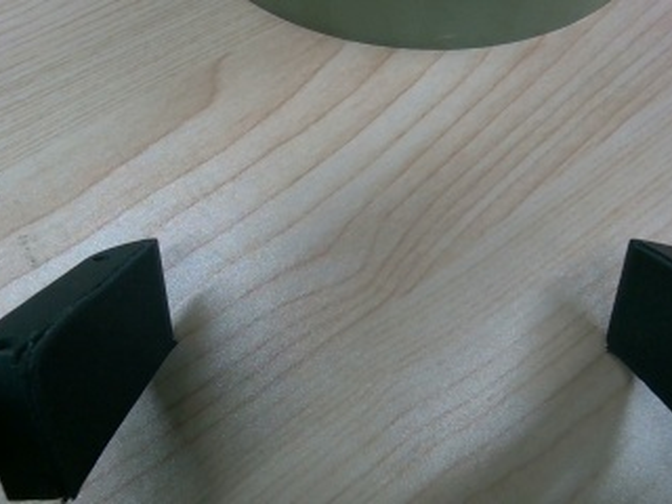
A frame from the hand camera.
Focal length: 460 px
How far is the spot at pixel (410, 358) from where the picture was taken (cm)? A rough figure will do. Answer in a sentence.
The spot at pixel (410, 358) is at a depth of 10 centimeters.
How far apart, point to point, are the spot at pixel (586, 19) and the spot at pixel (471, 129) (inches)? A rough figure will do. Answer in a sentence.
The spot at pixel (586, 19) and the spot at pixel (471, 129) are 2 inches apart.
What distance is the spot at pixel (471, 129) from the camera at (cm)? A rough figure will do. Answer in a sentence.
The spot at pixel (471, 129) lies at roughly 12 centimeters from the camera.
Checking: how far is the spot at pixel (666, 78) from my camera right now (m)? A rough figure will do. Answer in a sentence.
The estimated depth of the spot at pixel (666, 78) from the camera is 0.12 meters.
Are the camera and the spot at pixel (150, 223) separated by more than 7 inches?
No
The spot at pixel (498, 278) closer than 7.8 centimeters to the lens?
No
